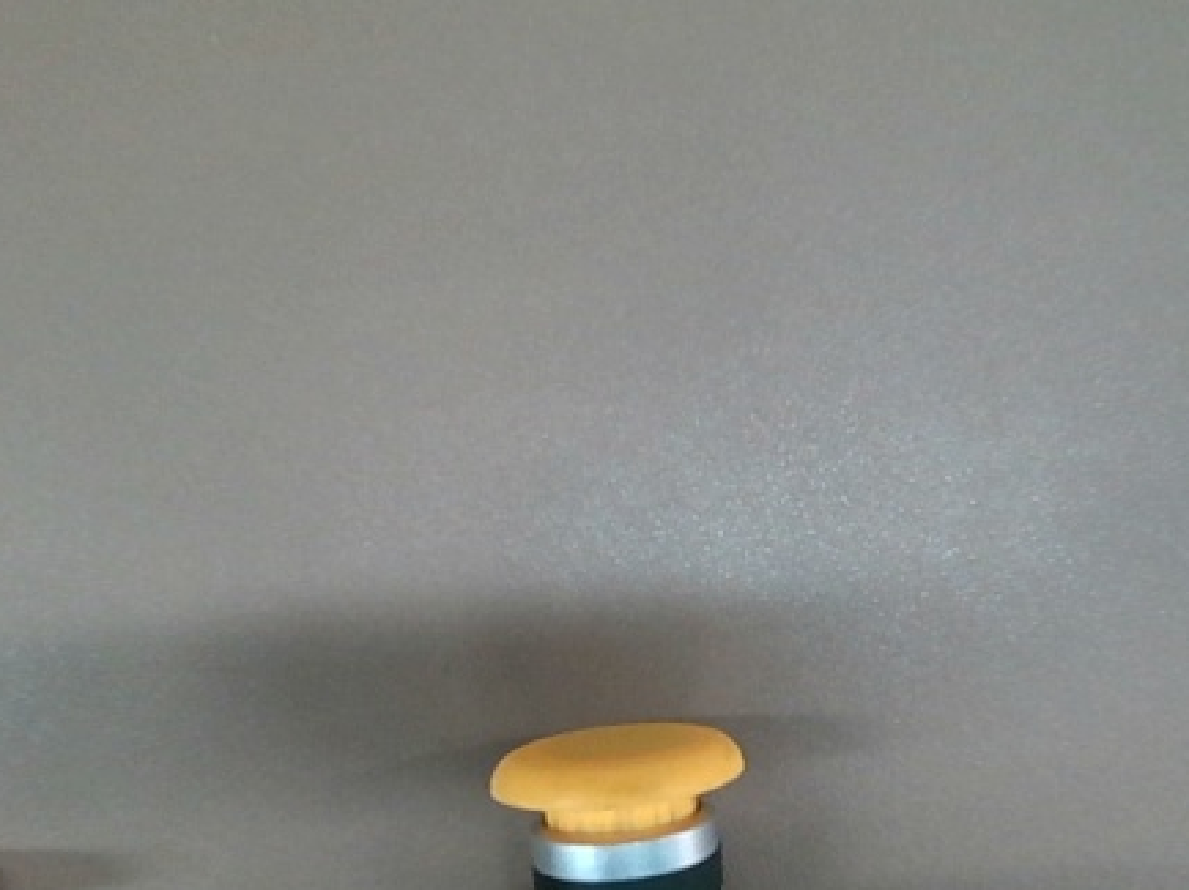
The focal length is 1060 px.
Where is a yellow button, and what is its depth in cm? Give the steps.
Pixel: (623, 781)
Opposite edges: (491, 781), (730, 781)
Size in the image = 730 - 491 = 239 px
True size ≈ 3.8 cm
Depth = focal length · true size / size in the image = 1060 · 3.8 / 239 = 16.9 cm
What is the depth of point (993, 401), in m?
0.186
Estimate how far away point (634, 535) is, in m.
0.185
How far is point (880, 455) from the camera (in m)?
0.185
